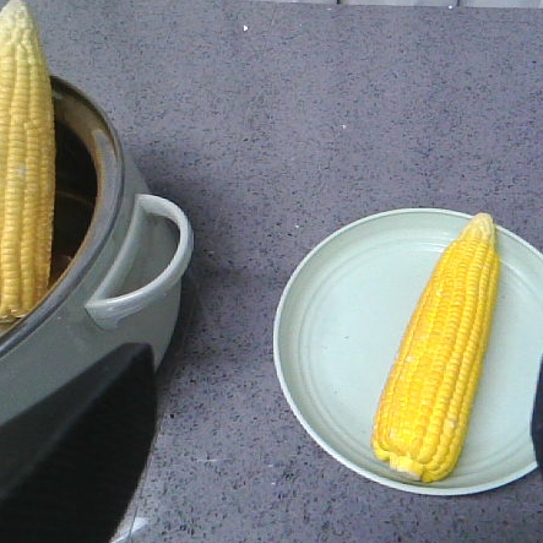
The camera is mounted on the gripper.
To group a napkin with the corn, which side of the photo, left or right, should it be placed on? Answer: right
If this image were rotated 180 degrees, which side of the corn would the gripper be on, right or left? Answer: right
Is it false that the pot at pixel (123, 239) sits left of the photo's centre? Answer: no
Which half, bottom or top, does the pot at pixel (123, 239) occupy after the frame is given a three-quarter turn clockwise? Answer: bottom
